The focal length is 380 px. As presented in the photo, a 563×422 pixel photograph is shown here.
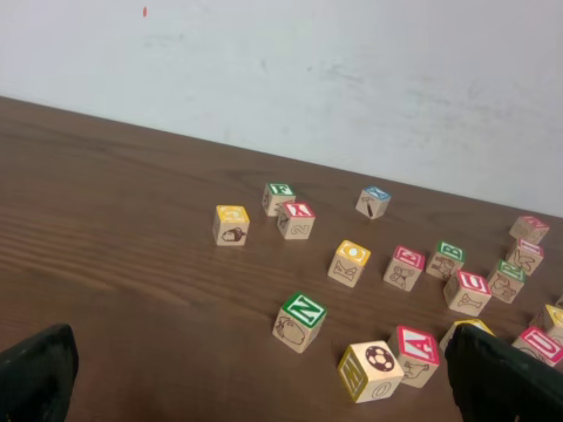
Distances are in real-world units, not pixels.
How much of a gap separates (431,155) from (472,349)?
0.583 m

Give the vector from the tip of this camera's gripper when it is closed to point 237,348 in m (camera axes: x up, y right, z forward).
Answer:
(-0.071, -0.027, 0.193)

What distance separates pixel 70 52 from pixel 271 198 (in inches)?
15.06

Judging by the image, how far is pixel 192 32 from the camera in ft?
1.742

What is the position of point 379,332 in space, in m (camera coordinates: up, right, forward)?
(-0.107, 0.086, 0.340)

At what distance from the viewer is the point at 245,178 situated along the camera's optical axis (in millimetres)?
526

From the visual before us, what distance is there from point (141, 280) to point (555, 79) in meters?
0.620

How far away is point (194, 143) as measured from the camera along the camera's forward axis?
58.6 cm

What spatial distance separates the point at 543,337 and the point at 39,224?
0.470 metres

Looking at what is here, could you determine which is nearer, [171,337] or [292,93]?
[171,337]

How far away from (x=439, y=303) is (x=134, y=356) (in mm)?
296

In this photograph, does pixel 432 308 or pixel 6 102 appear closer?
pixel 432 308

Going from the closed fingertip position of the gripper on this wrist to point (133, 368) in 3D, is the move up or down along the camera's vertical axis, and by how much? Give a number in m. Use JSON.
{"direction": "down", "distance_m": 0.074}

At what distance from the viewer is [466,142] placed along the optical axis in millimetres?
611

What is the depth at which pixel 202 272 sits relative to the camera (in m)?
0.350

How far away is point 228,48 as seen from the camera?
0.541 metres

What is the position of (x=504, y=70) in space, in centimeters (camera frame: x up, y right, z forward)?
(20.0, 31.8, 55.9)

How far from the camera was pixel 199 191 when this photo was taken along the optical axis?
1.544 feet

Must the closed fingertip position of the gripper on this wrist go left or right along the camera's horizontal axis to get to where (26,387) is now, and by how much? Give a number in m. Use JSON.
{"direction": "left", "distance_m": 0.047}

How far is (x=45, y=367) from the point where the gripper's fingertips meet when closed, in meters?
0.048

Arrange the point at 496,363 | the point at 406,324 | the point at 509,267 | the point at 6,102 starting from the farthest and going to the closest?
the point at 6,102 → the point at 509,267 → the point at 406,324 → the point at 496,363

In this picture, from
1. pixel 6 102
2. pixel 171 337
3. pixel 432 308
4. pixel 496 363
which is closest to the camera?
pixel 496 363

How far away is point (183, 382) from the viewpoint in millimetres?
254

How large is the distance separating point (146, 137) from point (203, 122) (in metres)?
0.092

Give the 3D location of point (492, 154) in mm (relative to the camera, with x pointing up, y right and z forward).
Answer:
(90, 332, 621)

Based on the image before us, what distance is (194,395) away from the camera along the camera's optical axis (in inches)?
9.78

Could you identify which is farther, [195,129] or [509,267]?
[195,129]
